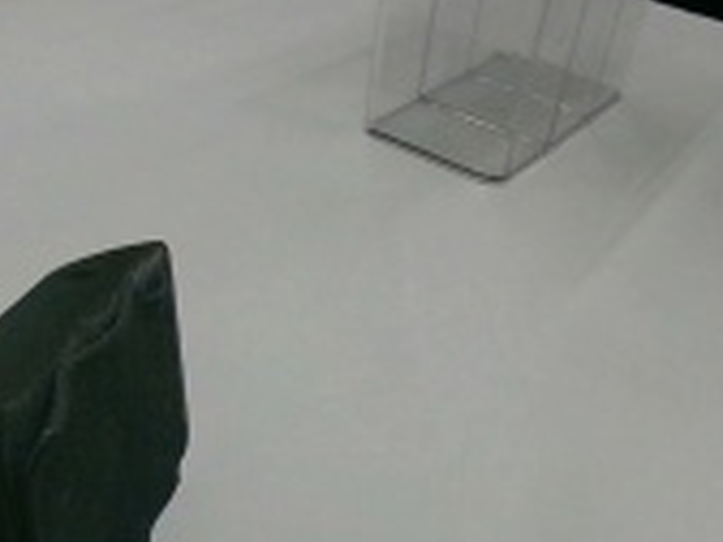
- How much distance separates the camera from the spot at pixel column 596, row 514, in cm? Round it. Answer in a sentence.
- From where the picture was taken, the spot at pixel column 596, row 514 is about 21 centimeters away.
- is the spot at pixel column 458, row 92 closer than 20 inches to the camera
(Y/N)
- Y
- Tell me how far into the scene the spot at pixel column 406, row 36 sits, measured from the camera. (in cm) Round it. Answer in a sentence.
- The spot at pixel column 406, row 36 appears at a camera distance of 33 centimeters.
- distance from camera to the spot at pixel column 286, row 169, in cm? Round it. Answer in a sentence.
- The z-distance from the camera to the spot at pixel column 286, row 169 is 33 centimeters.
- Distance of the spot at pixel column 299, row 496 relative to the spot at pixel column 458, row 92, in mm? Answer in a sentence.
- The vector from the spot at pixel column 458, row 92 to the spot at pixel column 299, row 496 has a length of 178 millimeters.
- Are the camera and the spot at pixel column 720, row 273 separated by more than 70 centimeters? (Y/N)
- N
